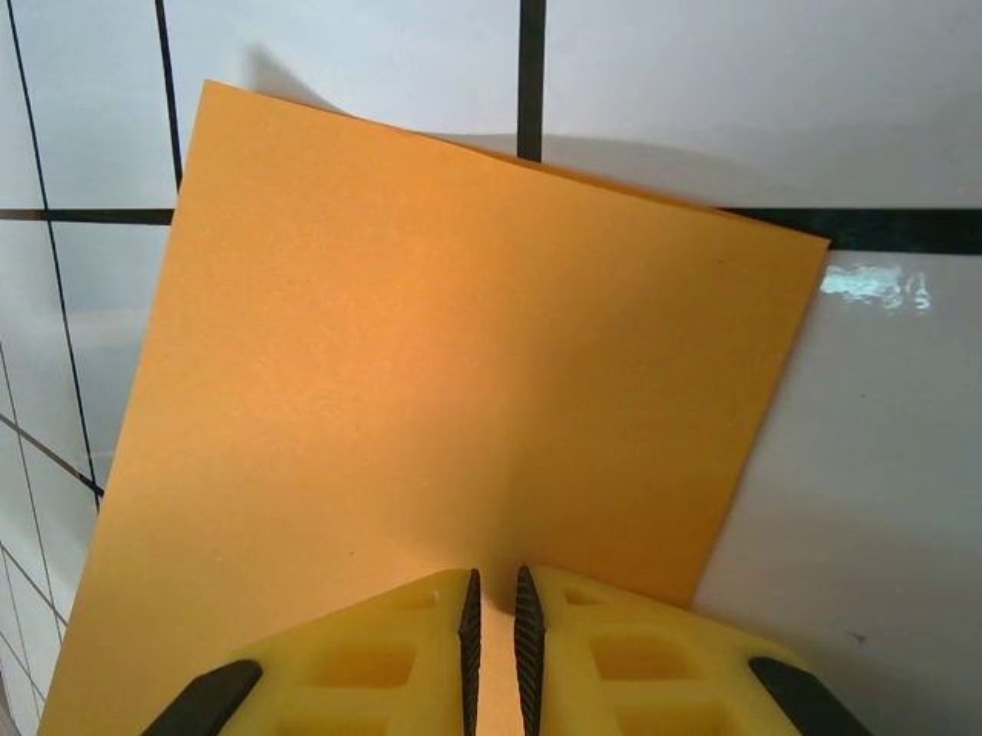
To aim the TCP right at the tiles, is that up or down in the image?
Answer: up
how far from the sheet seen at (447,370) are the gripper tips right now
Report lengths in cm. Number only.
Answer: 4
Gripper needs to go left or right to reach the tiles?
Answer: right
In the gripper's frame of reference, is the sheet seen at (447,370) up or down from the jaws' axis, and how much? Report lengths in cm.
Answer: up: 3
